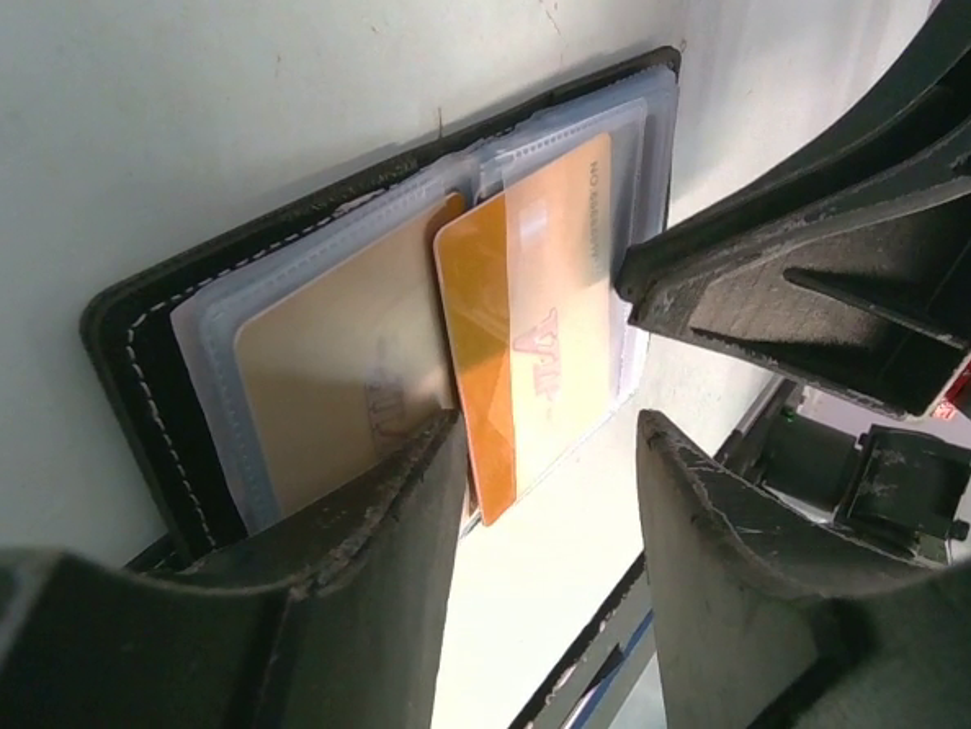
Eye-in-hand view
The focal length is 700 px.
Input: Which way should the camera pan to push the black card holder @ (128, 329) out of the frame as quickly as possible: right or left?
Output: Right
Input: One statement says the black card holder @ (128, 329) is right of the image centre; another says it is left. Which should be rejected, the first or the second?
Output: The first
